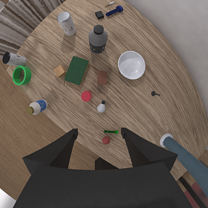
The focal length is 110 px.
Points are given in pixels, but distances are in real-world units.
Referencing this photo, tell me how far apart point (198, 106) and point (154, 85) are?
43.0cm

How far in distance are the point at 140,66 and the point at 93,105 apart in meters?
0.279

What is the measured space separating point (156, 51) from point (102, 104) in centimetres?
38.4

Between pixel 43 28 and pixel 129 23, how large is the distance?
0.433 meters

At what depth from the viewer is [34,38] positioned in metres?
0.379

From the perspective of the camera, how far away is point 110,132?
492mm

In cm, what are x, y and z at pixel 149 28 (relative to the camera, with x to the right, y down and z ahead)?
(24.0, -39.2, 41.7)

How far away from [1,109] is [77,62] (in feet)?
4.909

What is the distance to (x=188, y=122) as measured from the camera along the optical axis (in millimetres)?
547

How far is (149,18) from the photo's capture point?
0.424 meters

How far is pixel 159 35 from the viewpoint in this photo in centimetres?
42.7

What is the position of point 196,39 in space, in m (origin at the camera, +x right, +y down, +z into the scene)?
(0.443, -0.305, 0.290)

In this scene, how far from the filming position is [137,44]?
43.3 cm

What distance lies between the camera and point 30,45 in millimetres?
385

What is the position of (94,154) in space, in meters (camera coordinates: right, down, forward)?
(-0.116, 0.633, 1.221)

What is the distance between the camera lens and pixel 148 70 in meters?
0.461

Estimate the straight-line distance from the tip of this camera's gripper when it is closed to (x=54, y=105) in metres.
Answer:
0.389

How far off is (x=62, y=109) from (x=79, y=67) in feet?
0.672

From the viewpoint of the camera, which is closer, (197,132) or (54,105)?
(54,105)

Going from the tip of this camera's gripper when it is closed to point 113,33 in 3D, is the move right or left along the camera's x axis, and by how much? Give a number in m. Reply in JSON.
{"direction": "right", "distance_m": 0.054}

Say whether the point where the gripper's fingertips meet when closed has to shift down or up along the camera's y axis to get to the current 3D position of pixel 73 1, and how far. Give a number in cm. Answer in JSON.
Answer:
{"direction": "up", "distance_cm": 58.5}

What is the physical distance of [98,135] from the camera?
503 mm

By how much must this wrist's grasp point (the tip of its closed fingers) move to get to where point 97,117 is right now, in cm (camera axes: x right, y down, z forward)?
(-2.3, 2.6, 34.4)

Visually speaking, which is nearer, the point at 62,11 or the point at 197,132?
the point at 62,11
